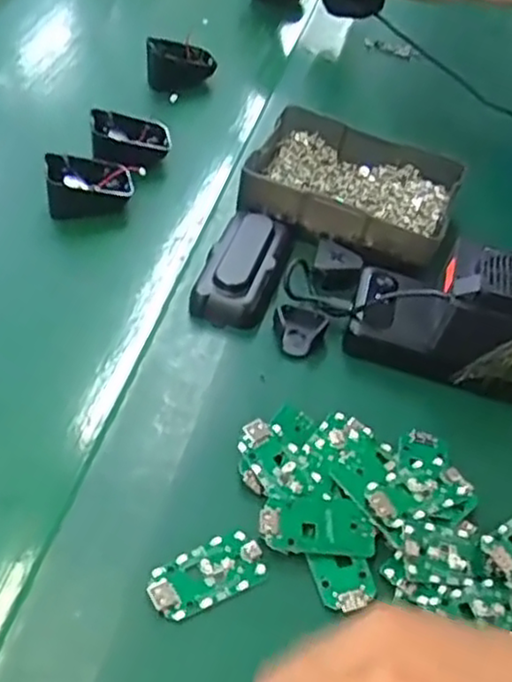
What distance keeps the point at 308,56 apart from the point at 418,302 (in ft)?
1.365

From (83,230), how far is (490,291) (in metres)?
0.311

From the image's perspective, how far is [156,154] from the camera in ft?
1.973

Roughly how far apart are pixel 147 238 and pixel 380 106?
1.064 feet

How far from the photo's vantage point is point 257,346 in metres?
0.476

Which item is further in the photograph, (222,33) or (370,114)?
(222,33)

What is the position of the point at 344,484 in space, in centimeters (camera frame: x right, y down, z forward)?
(5.0, 8.2, 40.0)

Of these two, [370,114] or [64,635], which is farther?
[370,114]

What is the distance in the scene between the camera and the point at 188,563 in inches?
14.38

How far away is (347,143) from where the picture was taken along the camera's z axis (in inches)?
23.89

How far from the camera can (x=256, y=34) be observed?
0.891 meters

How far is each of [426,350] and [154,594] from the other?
0.235 m

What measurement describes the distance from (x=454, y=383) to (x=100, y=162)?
0.326 meters

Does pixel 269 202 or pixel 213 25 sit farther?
pixel 213 25

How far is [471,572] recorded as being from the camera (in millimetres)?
385

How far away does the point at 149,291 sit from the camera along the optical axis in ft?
1.676

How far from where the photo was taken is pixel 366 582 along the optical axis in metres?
0.371

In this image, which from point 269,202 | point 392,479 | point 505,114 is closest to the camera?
point 392,479

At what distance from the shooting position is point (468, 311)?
43.2 centimetres

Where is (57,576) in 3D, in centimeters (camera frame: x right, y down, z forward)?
(-10.3, 12.2, 35.2)

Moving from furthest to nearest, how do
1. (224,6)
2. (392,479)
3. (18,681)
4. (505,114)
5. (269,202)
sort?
(224,6), (505,114), (269,202), (392,479), (18,681)

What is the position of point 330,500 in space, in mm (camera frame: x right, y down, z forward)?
(42, 90, 394)

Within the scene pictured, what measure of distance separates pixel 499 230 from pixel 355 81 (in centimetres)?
21.4
